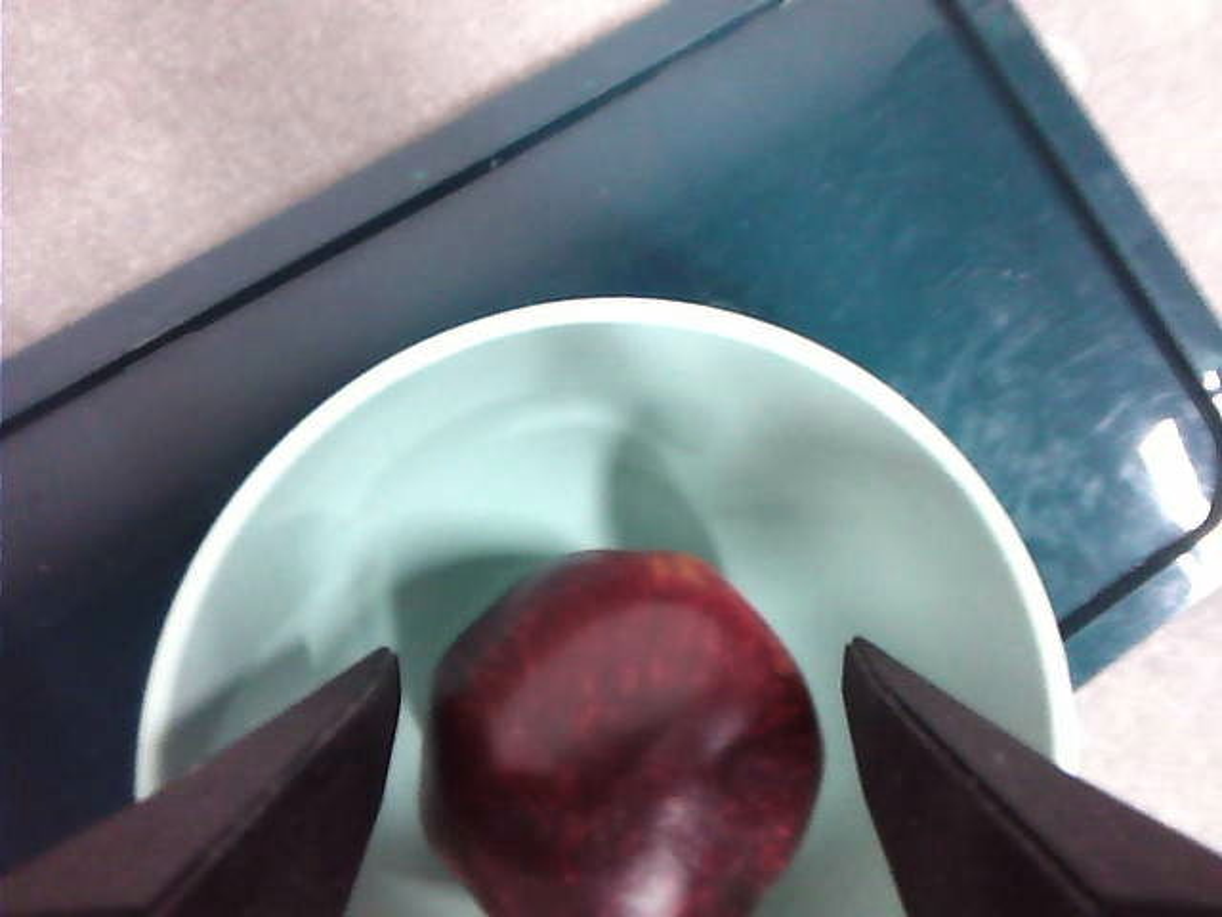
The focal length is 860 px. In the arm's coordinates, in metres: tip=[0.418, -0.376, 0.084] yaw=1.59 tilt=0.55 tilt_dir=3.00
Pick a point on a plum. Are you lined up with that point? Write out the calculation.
Plum: at (629, 755)
Going straight down, the gripper lands at: (632, 668)
Gap right in the image ≈ -0.001 m
Gap up in the image ≈ -0.009 m
Image right, in the arm's axes = (cos(yaw), sin(yaw)) = (cos(1.59), sin(1.59)) = (-0.019, 1.000)
Image up, in the arm's axes = (-sin(yaw), cos(yaw)) = (-1.000, -0.019)
Move = gap right · image right + gap up · image up = -0.001 · (-0.019, 1.000) + (-0.009) · (-1.000, -0.019) = (0.009, -0.001) m
Goal = tip + move = (0.418, -0.376) + (0.009, -0.001) = (0.427, -0.377) m
Length of the move = √(0.009² + (-0.001)²) = 0.009 m
Lined up (within 0.02 m)? 0.009 < 0.02, so yes
